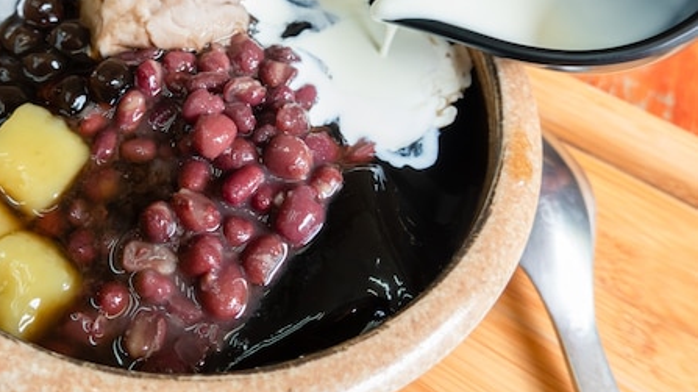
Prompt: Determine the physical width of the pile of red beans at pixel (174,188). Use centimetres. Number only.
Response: 6.7

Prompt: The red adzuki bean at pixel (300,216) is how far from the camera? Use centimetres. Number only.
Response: 21.6

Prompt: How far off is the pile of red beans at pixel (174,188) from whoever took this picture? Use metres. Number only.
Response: 0.225

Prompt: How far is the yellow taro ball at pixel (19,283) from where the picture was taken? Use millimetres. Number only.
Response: 205

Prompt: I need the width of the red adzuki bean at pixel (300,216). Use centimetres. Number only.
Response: 1.0

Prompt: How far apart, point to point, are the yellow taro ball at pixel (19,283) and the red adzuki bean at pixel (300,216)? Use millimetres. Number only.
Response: 58

